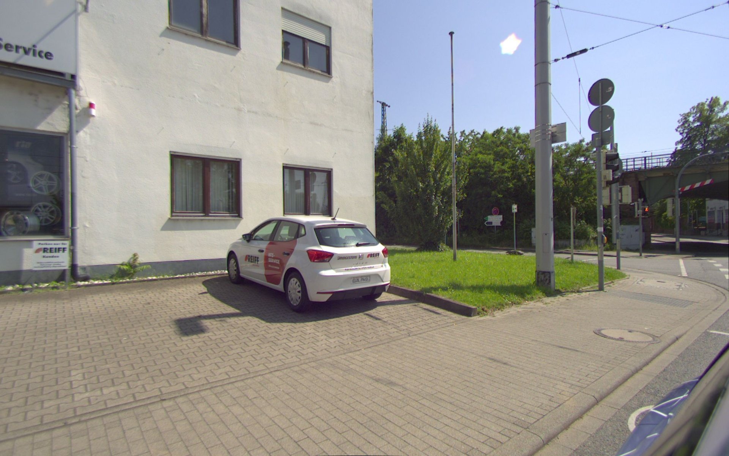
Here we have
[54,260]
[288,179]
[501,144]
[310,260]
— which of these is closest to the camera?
[310,260]

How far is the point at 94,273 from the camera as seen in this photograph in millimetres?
7696

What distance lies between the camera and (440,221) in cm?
1690

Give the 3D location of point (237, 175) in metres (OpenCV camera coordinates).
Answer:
(-3.15, -1.18, 9.70)

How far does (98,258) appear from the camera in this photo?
306 inches

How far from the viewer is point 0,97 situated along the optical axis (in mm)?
6870

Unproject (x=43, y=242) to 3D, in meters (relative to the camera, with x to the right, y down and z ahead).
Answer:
(-5.69, 0.33, 6.78)

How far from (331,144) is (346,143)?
58 centimetres

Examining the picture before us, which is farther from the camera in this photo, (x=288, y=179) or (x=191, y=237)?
(x=288, y=179)

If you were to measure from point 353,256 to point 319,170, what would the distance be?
19.5 ft

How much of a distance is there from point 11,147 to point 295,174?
20.4ft

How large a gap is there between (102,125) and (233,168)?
2.96m

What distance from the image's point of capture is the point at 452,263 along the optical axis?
10.2m

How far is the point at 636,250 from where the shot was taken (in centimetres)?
2528

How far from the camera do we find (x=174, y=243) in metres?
8.67

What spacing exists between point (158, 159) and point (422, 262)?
280 inches

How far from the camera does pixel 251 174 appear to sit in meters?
9.88

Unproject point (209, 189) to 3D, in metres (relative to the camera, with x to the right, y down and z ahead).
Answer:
(-3.70, -0.82, 9.28)

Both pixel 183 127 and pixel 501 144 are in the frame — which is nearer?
pixel 183 127

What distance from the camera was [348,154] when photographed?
38.9 ft

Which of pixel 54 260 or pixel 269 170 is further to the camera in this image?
pixel 269 170

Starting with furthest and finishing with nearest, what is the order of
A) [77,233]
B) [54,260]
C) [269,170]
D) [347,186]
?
[347,186] → [269,170] → [77,233] → [54,260]

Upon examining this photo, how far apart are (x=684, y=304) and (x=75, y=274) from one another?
1178 cm
